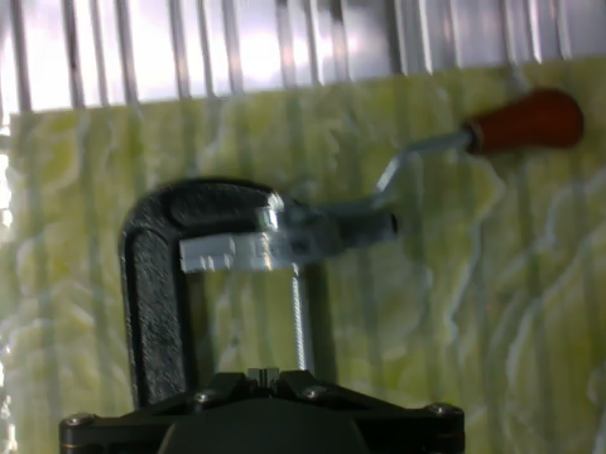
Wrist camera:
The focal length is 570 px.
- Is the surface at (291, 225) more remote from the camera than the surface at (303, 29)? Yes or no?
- No
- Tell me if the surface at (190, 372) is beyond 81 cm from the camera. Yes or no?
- No
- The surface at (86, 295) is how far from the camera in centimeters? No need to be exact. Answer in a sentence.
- It's roughly 41 cm from the lens.
